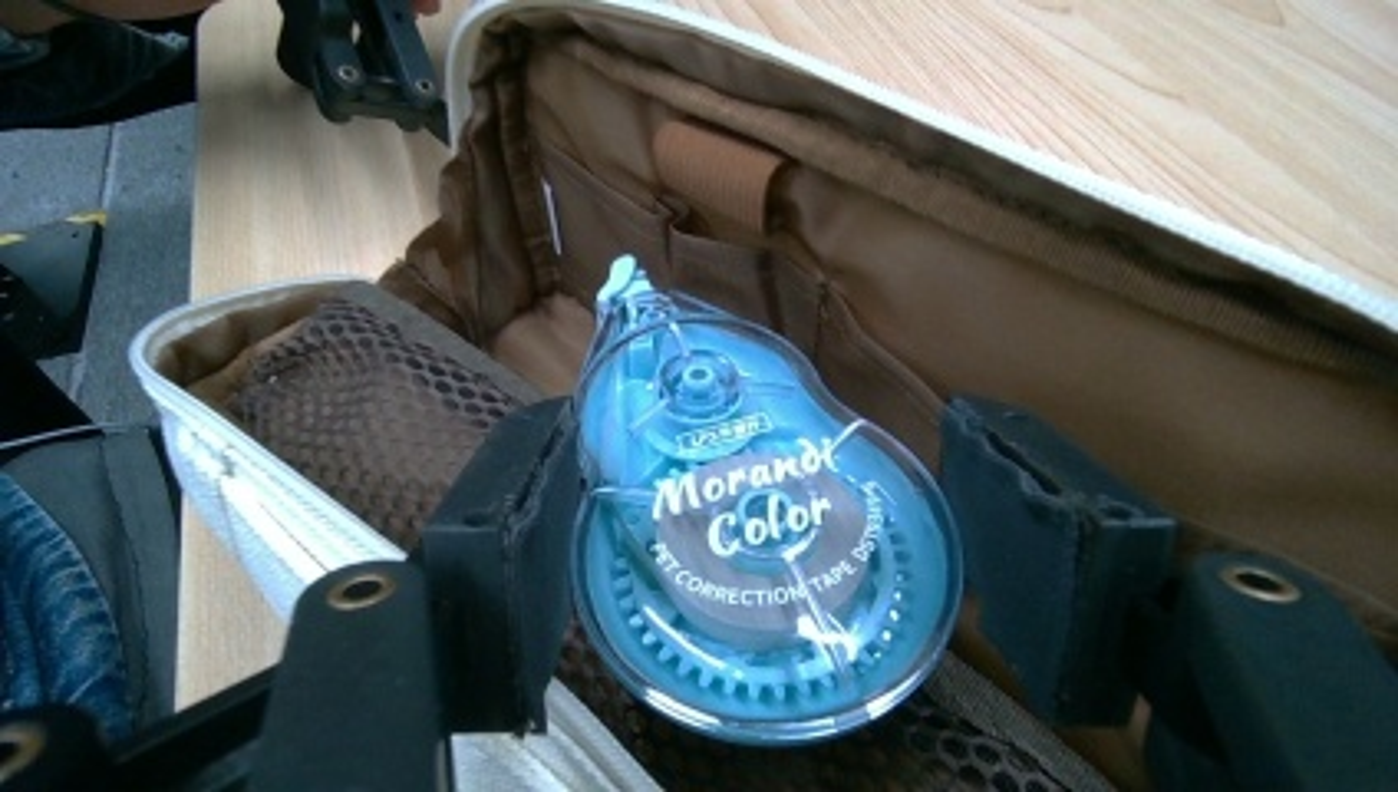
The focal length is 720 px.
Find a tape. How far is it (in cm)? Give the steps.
Pixel: (766, 546)
Opposite edges: (649, 706), (819, 382)
Size in the image = √((819 - 649)² + (706 - 382)²) = 366 px
True size ≈ 4.5 cm
Depth = focal length · true size / size in the image = 720 · 4.5 / 366 = 8.9 cm
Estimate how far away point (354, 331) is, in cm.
15.1
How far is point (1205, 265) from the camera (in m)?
0.087
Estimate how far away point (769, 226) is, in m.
0.136
